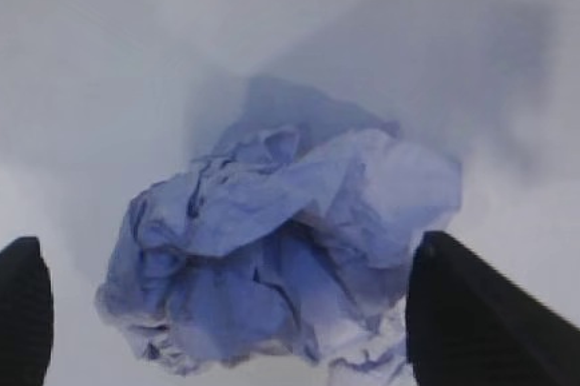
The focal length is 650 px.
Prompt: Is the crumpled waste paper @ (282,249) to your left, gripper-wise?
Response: No

